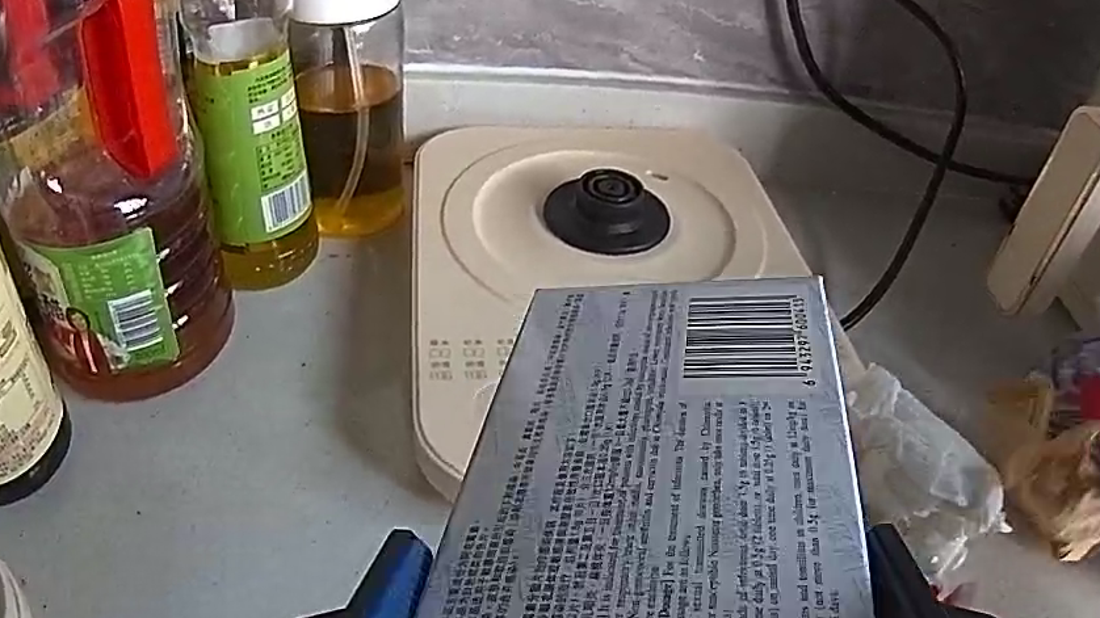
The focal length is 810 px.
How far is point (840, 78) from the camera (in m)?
0.435
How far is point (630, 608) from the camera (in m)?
0.097
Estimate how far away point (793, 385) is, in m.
0.128
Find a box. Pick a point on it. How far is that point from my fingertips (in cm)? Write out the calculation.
Where the fingertips would meet: at (635, 549), depth: about 13.1 cm
Box: at (650, 595), depth: about 9.8 cm
Ahead = object depth - fingertip depth = 9.8 - 13.1 = -3.3 cm
Right of the fingertips: about 0.2 cm
Down from the fingertips: about -0.3 cm
Distance = sqrt(ahead^2 + right^2 + down^2) = sqrt((-3.3)^2 + 0.2^2 + (-0.3)^2) = 3.3 cm
